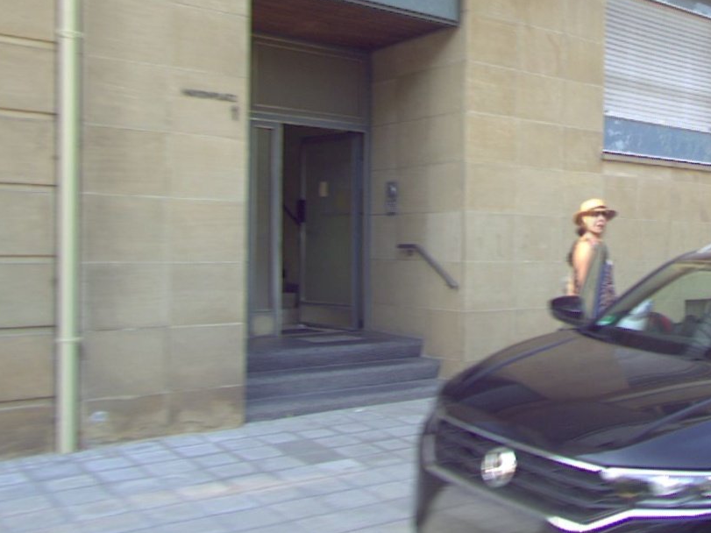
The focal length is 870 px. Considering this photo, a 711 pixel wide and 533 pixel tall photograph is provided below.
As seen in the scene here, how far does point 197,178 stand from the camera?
6682 mm

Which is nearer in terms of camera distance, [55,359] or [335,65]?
[55,359]

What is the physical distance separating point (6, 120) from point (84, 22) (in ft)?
2.75

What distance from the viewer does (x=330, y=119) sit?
29.8 feet

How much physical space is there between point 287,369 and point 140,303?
5.15ft

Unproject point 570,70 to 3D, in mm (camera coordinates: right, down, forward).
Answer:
(2230, -1958, 8776)

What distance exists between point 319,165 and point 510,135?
101 inches

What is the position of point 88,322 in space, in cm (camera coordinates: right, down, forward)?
(-178, 36, 627)

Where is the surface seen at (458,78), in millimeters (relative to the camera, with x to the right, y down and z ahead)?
(985, -1705, 8139)

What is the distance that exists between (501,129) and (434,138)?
0.66 metres

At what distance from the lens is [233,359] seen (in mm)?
6859

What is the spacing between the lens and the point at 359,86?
30.3ft

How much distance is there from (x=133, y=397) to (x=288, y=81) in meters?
3.69

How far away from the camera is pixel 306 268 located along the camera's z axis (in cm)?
1020

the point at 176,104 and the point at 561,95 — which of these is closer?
the point at 176,104

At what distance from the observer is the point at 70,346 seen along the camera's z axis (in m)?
6.17

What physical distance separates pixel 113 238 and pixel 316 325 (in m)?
3.70

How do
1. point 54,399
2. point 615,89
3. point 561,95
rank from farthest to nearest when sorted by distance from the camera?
point 615,89
point 561,95
point 54,399

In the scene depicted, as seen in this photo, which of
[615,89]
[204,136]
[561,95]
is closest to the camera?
[204,136]

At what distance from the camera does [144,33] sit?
642 cm

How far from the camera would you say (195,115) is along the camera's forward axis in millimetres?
6605

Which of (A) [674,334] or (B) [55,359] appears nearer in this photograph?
(A) [674,334]

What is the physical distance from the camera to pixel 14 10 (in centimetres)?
598
